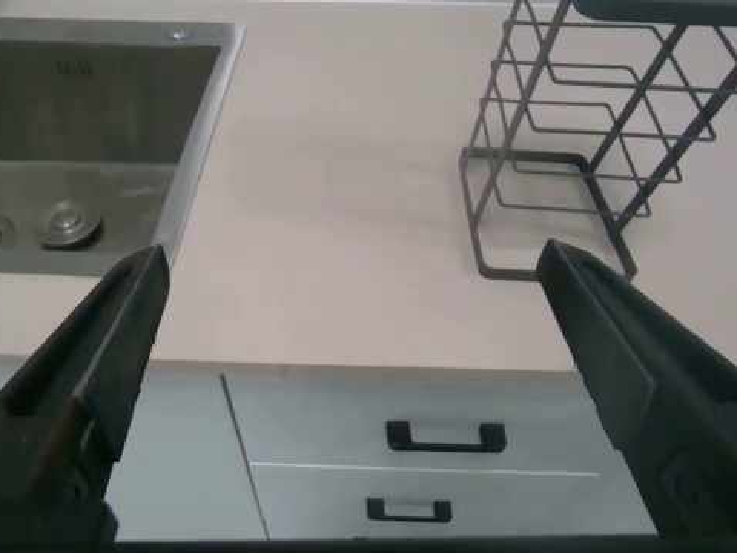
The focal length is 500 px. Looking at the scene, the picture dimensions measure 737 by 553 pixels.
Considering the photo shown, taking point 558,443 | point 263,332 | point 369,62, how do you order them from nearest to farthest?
point 263,332
point 558,443
point 369,62

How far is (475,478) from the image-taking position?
22.14 inches

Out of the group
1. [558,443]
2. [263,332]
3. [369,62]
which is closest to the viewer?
[263,332]

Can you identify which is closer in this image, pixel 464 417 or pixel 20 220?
pixel 464 417

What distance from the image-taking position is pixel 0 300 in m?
0.354

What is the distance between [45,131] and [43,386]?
788 mm

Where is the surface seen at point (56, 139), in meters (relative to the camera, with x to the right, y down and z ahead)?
(-0.467, -0.207, 0.708)

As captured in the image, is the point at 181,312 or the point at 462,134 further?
the point at 462,134

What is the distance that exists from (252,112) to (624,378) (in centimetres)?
52.1

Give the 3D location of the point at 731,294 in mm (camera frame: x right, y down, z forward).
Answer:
(297, 15, 435)

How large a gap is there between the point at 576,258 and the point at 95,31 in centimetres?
74.4

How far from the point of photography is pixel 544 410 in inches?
16.53

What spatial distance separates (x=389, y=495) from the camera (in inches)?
24.10

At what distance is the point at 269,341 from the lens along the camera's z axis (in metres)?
0.352

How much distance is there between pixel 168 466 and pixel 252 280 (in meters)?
0.273

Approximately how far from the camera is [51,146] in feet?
2.346

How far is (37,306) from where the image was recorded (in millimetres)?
353

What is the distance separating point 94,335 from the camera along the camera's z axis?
3.54 inches

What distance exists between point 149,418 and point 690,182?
1.879ft

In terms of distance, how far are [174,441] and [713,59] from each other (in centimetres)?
86.8

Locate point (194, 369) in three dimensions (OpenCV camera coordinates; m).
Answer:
(-0.121, 0.065, 0.340)

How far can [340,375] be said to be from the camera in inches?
13.91

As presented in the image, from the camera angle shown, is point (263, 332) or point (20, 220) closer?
point (263, 332)
